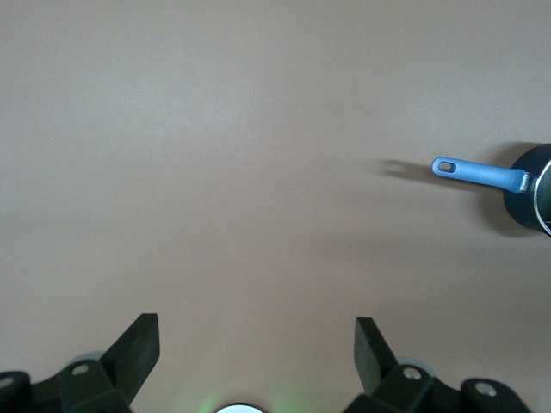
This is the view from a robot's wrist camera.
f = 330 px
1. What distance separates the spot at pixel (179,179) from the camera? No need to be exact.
~62 cm
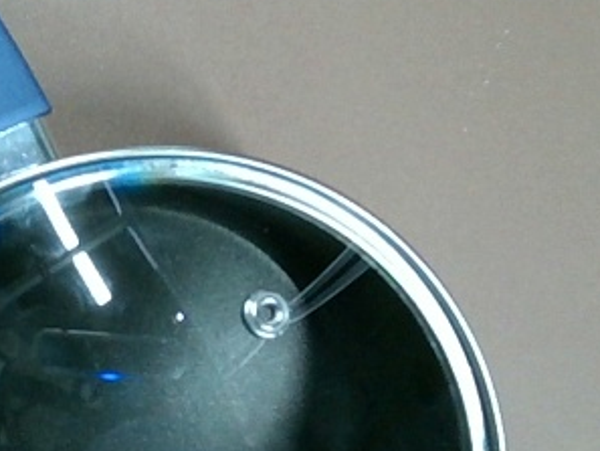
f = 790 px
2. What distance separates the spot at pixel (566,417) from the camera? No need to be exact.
~29 cm
